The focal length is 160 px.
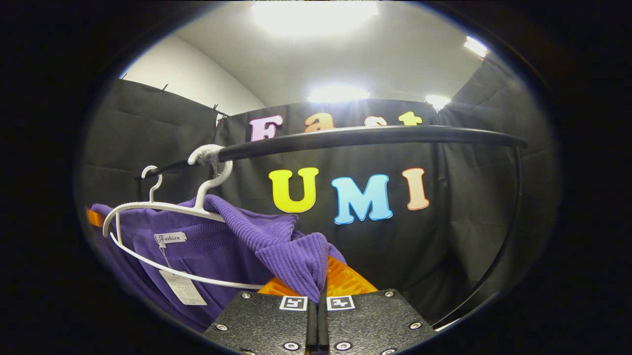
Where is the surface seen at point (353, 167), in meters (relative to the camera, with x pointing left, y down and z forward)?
(-0.223, -0.098, 0.948)

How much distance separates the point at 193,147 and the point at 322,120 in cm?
99.2

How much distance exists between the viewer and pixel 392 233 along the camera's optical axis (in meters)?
0.842

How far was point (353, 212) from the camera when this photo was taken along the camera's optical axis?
891 millimetres

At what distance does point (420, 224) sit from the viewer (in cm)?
82.4

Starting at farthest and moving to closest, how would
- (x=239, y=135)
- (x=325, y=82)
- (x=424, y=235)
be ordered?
(x=325, y=82), (x=239, y=135), (x=424, y=235)

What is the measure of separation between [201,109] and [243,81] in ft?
5.130

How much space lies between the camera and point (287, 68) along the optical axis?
1793 mm

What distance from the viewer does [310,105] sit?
106.0 cm

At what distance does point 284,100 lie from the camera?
9.014 ft

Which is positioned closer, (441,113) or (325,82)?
(441,113)

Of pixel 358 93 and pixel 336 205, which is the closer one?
pixel 336 205

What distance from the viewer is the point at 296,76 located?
202.7 cm

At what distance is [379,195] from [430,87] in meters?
2.911

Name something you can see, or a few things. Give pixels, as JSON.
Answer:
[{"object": "white hanger", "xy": [165, 206]}, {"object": "sweater", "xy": [222, 241]}, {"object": "sewn label", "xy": [170, 238]}, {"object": "rail", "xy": [355, 137]}, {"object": "paper tag", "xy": [182, 287]}]

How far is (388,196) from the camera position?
0.883 m

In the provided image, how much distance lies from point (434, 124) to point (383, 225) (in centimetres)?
96.4

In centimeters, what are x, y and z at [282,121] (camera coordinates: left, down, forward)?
(25.1, -49.0, 104.3)
